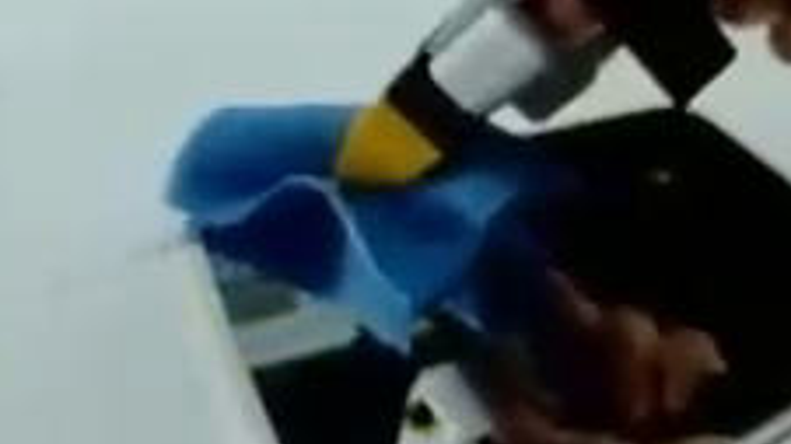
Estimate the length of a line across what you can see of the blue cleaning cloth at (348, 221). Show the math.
Real size ≈ 13.2 cm
Edges: (168, 180), (544, 266)
Apparent size = √((544 - 168)² + (266 - 180)²) = 386 px
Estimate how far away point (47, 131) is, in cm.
29.7
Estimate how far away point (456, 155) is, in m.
0.225
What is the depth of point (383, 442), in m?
0.192
